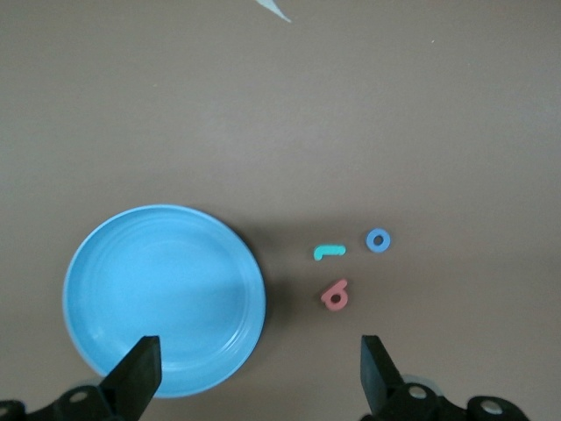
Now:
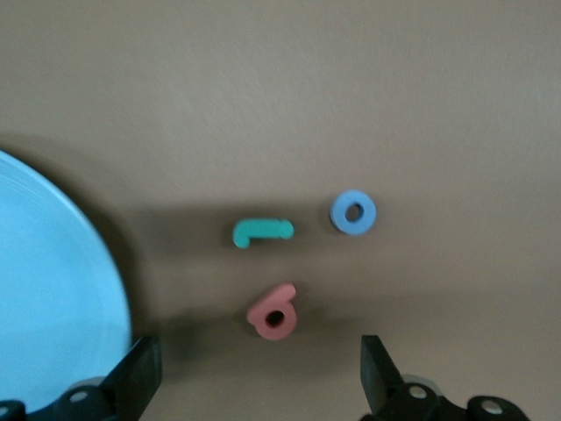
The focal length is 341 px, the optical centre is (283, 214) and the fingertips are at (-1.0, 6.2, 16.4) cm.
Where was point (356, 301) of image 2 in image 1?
[380, 289]
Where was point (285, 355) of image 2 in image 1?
[341, 320]
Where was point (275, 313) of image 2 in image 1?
[335, 295]
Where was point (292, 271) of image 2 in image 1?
[345, 272]
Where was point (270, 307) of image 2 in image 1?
[333, 292]
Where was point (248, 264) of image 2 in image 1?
[321, 268]
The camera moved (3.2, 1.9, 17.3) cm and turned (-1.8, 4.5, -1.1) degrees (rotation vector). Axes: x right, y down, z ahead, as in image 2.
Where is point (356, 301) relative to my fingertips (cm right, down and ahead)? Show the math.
In image 1: (380, 289)
Lens distortion: small
Without the rotation = (380, 289) rotated by (1.8, -4.5, 1.1) degrees = (350, 278)
Disparity in y = 278 − 301 = -23 px
Pixels from centre = 278 − 214 = 64 px
Depth = (focal length × move down − pixels from centre × move ahead) / disparity = (341 × 1.9 − 64 × 17.3) / (-23) = (647.9 − 1107.2) / (-23) = -459.3 / (-23) = 20.0 cm
Right of the camera = (x − centre x) × depth / focal length = (356 − 283) × 20.0 / 341 = 4.3 cm
Down from the camera = (y − centre y) × depth / focal length = (301 − 214) × 20.0 / 341 = 5.1 cm
Offset = (right, down, depth) − fingertips = (4.3, 5.1, 20.0) − (-1.0, 6.2, 16.4) = (5.3, -1.1, 3.6) cm
Between the fingers? no
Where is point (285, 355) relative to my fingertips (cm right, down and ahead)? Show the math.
In image 1: (341, 320)
Lens distortion: small
Without the rotation = (341, 320) rotated by (1.8, -4.5, 1.1) degrees = (311, 308)
Disparity in y = 308 − 355 = -47 px
Pixels from centre = 308 − 214 = 94 px
Depth = (focal length × move down − pixels from centre × move ahead) / disparity = (341 × 1.9 − 94 × 17.3) / (-47) = (647.9 − 1626.2) / (-47) = -978.3 / (-47) = 20.8 cm
Right of the camera = (x − centre x) × depth / focal length = (285 − 283) × 20.8 / 341 = 0.1 cm
Down from the camera = (y − centre y) × depth / focal length = (355 − 214) × 20.8 / 341 = 8.6 cm
Offset = (right, down, depth) − fingertips = (0.1, 8.6, 20.8) − (-1.0, 6.2, 16.4) = (1.1, 2.4, 4.4) cm
Between the fingers? no
